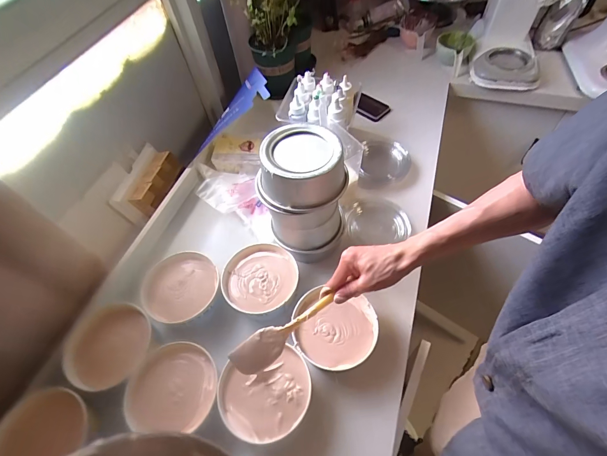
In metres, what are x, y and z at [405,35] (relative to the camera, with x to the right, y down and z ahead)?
(0.375, -0.709, 1.198)

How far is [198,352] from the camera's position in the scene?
61.1 cm

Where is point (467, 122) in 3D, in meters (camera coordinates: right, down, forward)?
(0.587, -0.380, 1.164)

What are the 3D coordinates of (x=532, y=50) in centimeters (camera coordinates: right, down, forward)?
(80.4, -62.5, 114.1)

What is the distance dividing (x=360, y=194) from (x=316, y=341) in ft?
1.314

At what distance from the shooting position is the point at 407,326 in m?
0.644

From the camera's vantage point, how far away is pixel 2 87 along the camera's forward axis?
1.220 m

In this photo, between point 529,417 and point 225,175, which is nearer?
point 529,417

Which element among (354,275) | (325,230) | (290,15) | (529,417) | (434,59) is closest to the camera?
(529,417)

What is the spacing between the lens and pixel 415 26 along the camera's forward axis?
1178 mm

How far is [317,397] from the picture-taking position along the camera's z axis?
1.990 feet

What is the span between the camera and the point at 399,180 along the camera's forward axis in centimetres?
84.2

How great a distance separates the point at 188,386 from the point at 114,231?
52.0 centimetres

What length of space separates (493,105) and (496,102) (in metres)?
0.014

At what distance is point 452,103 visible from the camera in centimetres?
111.6

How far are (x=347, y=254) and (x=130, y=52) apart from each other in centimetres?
104.3

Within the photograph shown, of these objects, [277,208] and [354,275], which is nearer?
[354,275]

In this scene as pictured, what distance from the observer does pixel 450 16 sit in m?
1.307

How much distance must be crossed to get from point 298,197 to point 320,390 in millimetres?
365

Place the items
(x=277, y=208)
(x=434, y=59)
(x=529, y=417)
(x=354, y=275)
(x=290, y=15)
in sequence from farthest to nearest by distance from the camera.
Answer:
(x=434, y=59)
(x=290, y=15)
(x=277, y=208)
(x=354, y=275)
(x=529, y=417)

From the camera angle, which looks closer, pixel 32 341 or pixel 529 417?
pixel 529 417

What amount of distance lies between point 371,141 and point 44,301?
868mm

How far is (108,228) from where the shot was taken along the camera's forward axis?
0.873 m
